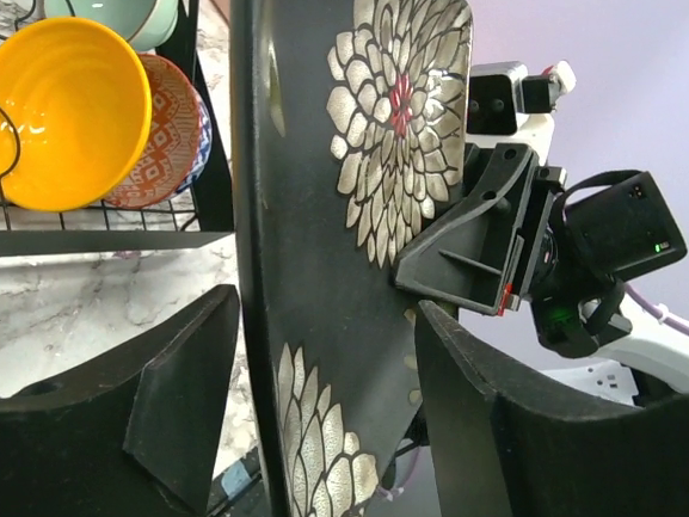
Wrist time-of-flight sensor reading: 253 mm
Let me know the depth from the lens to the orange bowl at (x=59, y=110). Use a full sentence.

In this image, the depth of the orange bowl at (x=59, y=110) is roughly 31.9 cm.

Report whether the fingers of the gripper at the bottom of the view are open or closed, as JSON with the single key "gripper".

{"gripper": "open"}

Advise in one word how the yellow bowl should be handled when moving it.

Carefully

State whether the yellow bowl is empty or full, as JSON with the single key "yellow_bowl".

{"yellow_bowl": "empty"}

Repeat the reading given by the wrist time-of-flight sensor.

The wrist time-of-flight sensor reads 253 mm.

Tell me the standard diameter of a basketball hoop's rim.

A standard basketball rim is 18 inches (about 46 cm) in diameter.

